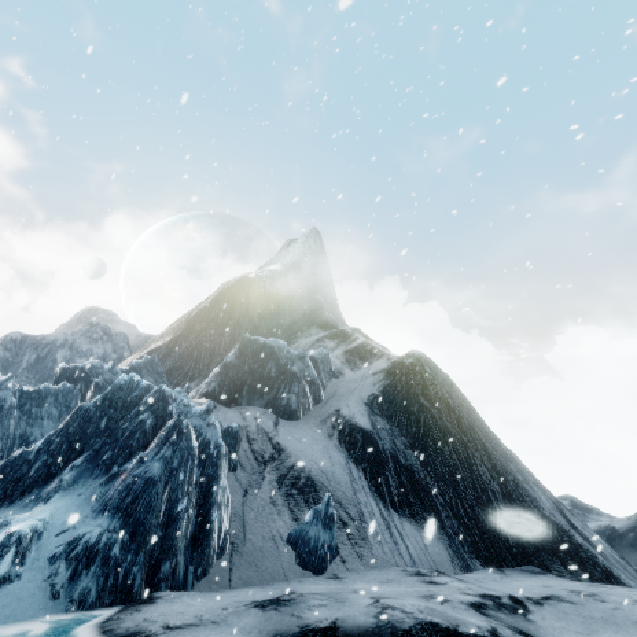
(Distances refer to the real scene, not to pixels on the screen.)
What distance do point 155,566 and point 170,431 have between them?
159 inches

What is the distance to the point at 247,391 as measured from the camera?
22032mm

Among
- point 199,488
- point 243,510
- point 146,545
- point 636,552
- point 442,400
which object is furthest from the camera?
point 636,552

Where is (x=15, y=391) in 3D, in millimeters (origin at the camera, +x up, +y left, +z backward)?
(-4097, 16838, -24980)

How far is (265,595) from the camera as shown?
10.9 meters

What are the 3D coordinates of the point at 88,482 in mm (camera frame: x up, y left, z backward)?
(-4628, 6473, -12741)

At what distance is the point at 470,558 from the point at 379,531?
3850mm

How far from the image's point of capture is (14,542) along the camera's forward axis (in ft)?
31.4

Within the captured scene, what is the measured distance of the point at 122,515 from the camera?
1145cm

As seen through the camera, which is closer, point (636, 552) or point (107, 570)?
point (107, 570)

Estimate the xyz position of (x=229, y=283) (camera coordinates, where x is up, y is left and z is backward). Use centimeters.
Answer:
(388, 986, -4916)

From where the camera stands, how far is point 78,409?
14.7 meters

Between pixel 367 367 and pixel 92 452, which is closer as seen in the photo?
pixel 92 452

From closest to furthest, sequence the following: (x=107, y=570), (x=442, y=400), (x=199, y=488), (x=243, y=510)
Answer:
1. (x=107, y=570)
2. (x=199, y=488)
3. (x=243, y=510)
4. (x=442, y=400)

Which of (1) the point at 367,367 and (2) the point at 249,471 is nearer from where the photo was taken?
(2) the point at 249,471

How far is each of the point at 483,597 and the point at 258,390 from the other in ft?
45.6

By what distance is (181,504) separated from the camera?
12.5m

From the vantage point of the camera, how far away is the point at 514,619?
953cm

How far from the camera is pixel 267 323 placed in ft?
135

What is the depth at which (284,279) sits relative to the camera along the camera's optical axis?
4785 cm

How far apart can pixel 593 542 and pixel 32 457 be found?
900 inches

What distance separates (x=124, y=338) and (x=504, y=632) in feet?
267

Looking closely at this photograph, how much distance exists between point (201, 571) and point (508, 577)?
10270 mm
